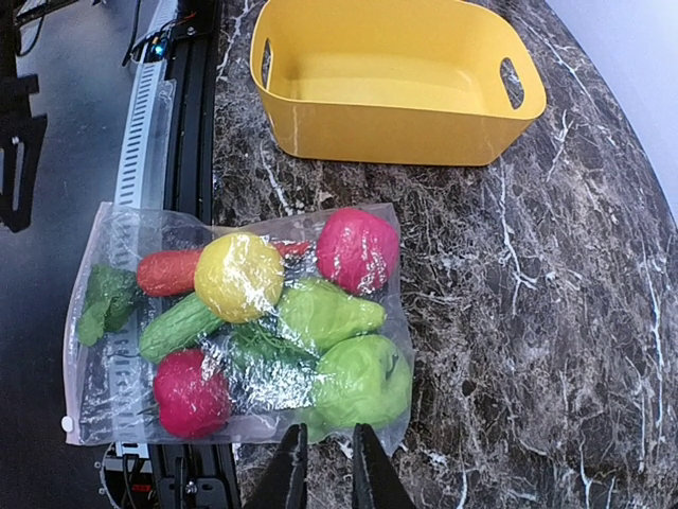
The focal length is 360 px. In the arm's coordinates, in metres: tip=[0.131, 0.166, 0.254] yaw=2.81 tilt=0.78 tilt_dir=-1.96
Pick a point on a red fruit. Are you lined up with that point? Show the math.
Red fruit: at (189, 389)
Spot straight below the gripper: (319, 401)
Error right in the image: about -0.102 m
Error up in the image: about 0.005 m
Image right, in the arm's axes = (cos(yaw), sin(yaw)) = (cos(2.81), sin(2.81)) = (-0.946, 0.326)
Image up, in the arm's axes = (-sin(yaw), cos(yaw)) = (-0.326, -0.946)
Move = error right * image right + error up * image up = -0.102 * (-0.946, 0.326) + 0.005 * (-0.326, -0.946) = (0.095, -0.038) m
Target = tip + move = (0.131, 0.166) + (0.095, -0.038) = (0.226, 0.128) m
Distance to move = sqrt(0.095^2 + (-0.038)^2) = 0.102 m
Lined up (within 0.02 m)? 0.102 >= 0.02, so no
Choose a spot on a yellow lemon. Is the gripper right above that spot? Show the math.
Yellow lemon: at (241, 270)
Spot straight below the gripper: (319, 401)
Error right in the image: about -0.061 m
Error up in the image: about 0.098 m
Image right, in the arm's axes = (cos(yaw), sin(yaw)) = (cos(2.81), sin(2.81)) = (-0.946, 0.326)
Image up, in the arm's axes = (-sin(yaw), cos(yaw)) = (-0.326, -0.946)
Move = error right * image right + error up * image up = -0.061 * (-0.946, 0.326) + 0.098 * (-0.326, -0.946) = (0.026, -0.113) m
Target = tip + move = (0.131, 0.166) + (0.026, -0.113) = (0.157, 0.053) m
Distance to move = sqrt(0.026^2 + (-0.113)^2) = 0.116 m
Lined up (within 0.02 m)? 0.116 >= 0.02, so no
